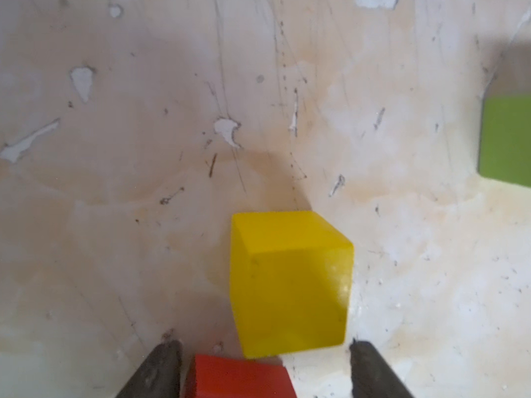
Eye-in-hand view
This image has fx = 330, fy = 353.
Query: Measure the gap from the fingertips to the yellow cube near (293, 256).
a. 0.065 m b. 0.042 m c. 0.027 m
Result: b
